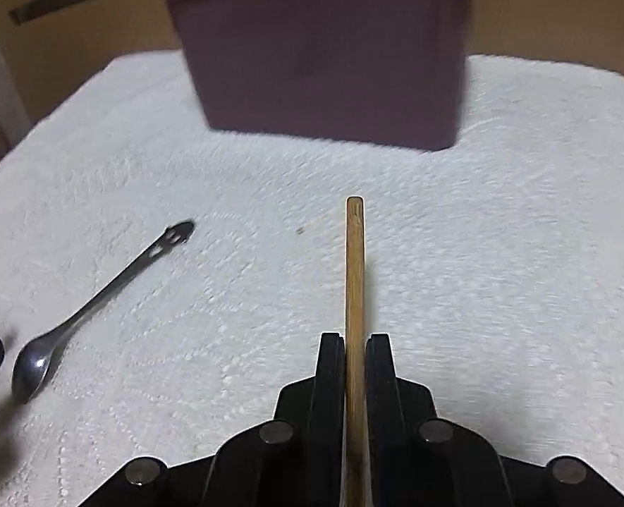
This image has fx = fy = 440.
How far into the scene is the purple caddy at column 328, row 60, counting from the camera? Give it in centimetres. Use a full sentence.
From where the picture was taken, the purple caddy at column 328, row 60 is about 22.5 centimetres away.
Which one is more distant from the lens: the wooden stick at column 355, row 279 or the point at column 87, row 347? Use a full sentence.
Comparing the point at column 87, row 347 and the wooden stick at column 355, row 279, the more distant object is the point at column 87, row 347.
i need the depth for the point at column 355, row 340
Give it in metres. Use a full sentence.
The point at column 355, row 340 appears at a camera distance of 0.126 metres.
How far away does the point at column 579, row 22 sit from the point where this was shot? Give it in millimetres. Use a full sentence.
From where the picture was taken, the point at column 579, row 22 is about 271 millimetres away.
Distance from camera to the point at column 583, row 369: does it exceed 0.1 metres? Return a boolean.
true
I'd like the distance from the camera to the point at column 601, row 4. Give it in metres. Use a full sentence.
The point at column 601, row 4 has a depth from the camera of 0.251 metres.
